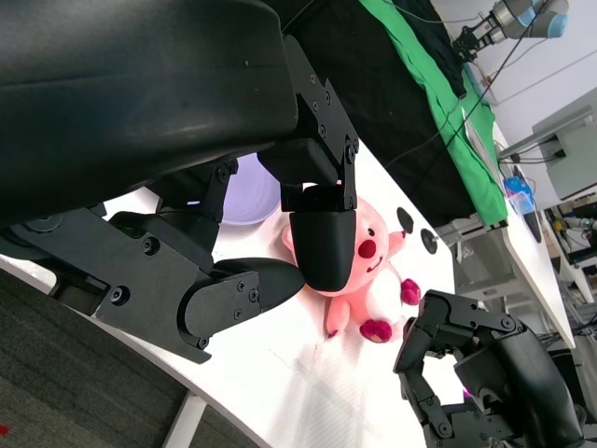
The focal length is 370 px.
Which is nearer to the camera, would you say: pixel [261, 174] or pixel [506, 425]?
Pixel [506, 425].
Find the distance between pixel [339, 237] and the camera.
0.139 m.
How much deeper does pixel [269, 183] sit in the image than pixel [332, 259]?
0.299 m.
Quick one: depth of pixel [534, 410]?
0.223 m.
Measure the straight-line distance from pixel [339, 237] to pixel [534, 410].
0.187 m.
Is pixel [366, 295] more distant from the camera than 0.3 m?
Yes.
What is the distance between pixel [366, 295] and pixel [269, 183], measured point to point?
0.175 m.
